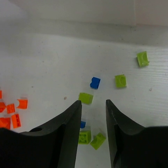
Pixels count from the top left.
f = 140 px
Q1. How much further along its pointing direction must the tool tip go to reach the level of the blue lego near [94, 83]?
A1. 5.1 cm

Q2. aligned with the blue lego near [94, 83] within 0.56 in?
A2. no

